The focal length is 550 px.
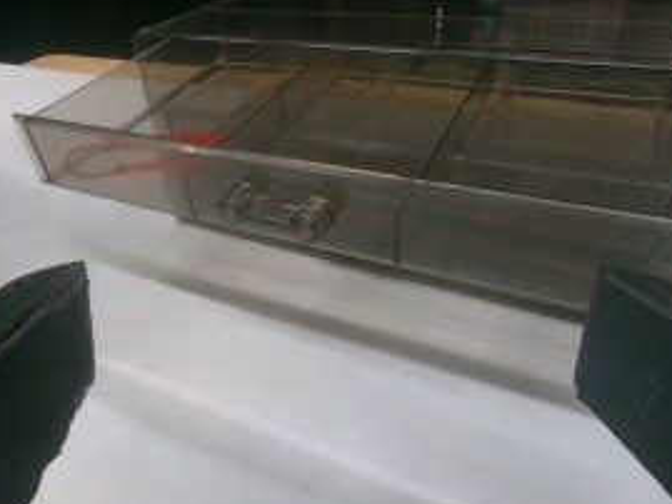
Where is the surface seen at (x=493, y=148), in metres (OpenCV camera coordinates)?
(0.057, -0.038, 0.205)

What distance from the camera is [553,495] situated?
6.85 inches

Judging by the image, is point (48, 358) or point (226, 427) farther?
point (226, 427)

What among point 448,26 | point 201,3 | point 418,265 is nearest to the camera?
point 418,265

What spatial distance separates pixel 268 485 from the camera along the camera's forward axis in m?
0.177

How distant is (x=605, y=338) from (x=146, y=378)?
176 millimetres

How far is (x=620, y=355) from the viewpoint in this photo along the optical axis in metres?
0.088

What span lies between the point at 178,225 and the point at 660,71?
23.0 centimetres

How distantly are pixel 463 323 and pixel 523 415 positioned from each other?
48 millimetres

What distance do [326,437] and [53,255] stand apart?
0.188 m

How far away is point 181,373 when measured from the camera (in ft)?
0.706

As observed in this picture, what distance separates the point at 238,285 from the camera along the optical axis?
0.258 metres

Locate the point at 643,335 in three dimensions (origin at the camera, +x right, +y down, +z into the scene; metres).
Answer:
(0.044, 0.012, 0.083)

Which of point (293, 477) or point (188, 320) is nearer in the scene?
point (293, 477)

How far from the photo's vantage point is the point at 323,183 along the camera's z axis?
150 millimetres

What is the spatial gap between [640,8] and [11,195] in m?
0.367

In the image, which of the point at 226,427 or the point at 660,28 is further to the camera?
the point at 660,28

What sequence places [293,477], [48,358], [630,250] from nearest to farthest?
[48,358] → [630,250] → [293,477]

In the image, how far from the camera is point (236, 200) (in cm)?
15.9

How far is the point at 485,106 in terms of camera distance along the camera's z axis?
19.8 cm

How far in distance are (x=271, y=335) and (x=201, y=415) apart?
1.85 inches

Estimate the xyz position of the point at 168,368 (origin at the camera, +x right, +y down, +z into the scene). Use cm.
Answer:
(-6.9, 4.8, 21.8)

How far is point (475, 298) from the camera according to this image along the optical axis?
9.71 inches
